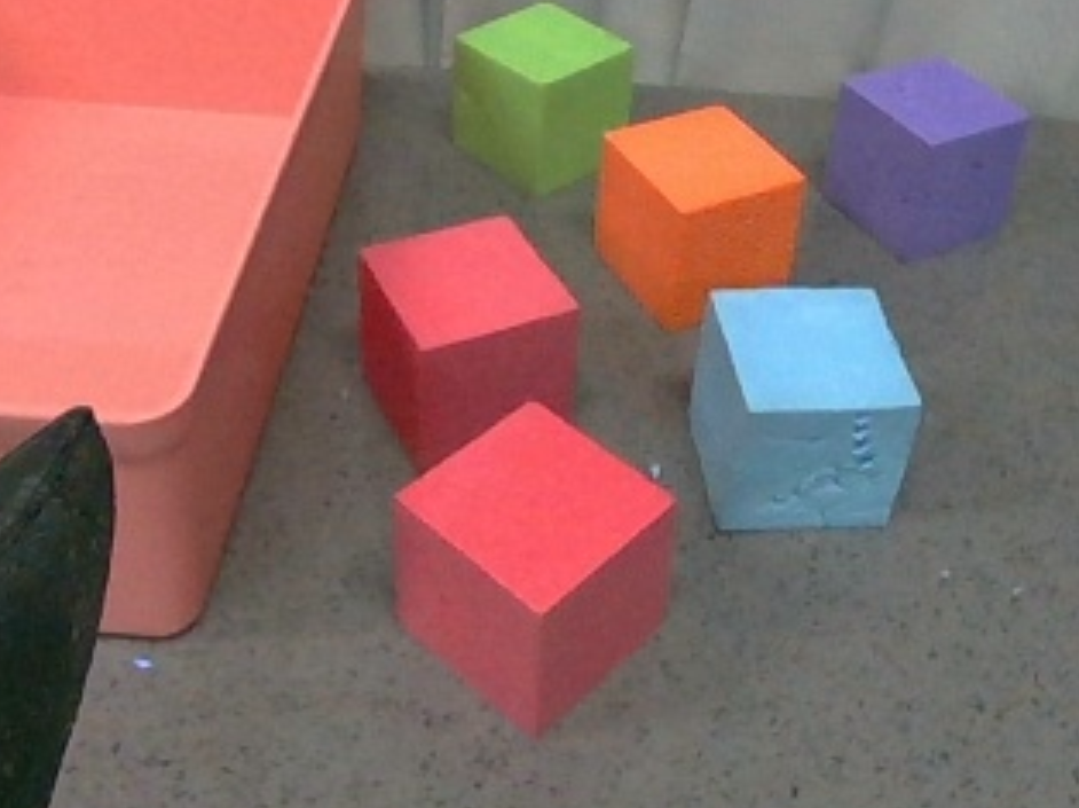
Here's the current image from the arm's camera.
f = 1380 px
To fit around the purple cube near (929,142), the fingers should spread 0.079 m.
